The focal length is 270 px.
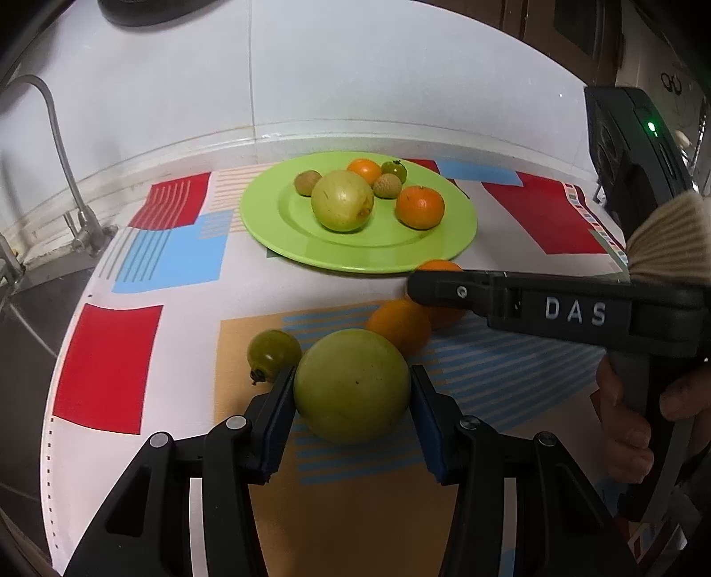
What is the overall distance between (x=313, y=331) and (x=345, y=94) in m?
0.289

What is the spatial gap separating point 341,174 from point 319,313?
0.109 meters

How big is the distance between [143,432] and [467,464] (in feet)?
0.519

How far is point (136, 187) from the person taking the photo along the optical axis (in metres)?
0.262

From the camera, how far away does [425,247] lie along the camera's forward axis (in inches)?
7.93

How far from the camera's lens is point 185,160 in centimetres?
26.4

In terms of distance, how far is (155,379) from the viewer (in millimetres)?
128

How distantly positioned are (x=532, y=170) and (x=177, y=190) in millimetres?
546

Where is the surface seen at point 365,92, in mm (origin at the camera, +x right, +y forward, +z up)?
(16, 265, 258)

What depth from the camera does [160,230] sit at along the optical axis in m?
0.220

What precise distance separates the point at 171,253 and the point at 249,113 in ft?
0.645

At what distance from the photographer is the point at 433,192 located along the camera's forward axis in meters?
0.213

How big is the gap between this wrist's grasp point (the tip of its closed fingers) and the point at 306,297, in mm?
68

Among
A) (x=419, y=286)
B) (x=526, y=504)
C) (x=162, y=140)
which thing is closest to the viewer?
(x=526, y=504)

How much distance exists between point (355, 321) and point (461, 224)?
136mm

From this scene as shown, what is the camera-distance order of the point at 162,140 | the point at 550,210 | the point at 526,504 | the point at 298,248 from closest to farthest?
the point at 526,504, the point at 298,248, the point at 162,140, the point at 550,210

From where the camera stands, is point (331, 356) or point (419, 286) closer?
point (331, 356)

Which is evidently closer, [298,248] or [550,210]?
[298,248]

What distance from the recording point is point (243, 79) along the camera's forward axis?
219mm

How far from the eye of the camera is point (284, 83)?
0.776ft

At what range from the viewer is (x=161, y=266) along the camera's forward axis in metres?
0.190

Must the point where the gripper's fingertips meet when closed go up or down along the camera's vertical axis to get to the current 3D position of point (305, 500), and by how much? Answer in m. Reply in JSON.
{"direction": "down", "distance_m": 0.056}

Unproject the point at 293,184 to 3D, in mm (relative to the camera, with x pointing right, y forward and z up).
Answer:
(-60, 257, 119)

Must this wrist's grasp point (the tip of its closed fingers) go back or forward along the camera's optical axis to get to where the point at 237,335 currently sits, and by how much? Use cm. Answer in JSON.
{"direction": "forward", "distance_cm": 2.5}

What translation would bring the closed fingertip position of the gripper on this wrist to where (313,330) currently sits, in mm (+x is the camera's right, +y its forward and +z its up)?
(-23, 31, 17)

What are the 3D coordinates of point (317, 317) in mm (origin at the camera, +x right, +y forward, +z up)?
(-22, 169, -10)
